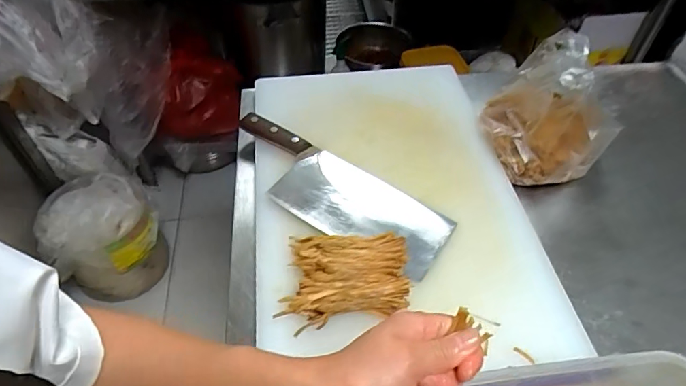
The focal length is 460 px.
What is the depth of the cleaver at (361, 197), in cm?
60.4
